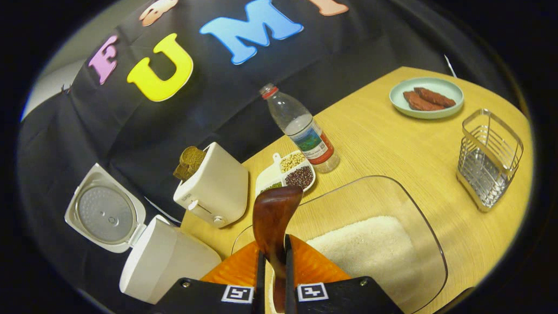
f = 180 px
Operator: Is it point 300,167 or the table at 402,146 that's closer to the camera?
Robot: the table at 402,146
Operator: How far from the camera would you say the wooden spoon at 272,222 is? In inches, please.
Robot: 3.9 inches
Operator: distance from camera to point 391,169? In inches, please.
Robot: 10.5 inches
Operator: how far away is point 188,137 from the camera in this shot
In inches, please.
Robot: 28.0 inches
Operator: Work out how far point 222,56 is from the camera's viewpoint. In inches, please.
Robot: 22.0 inches
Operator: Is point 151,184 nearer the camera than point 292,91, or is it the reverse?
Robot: point 292,91
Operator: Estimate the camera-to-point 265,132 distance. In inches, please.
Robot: 29.0 inches
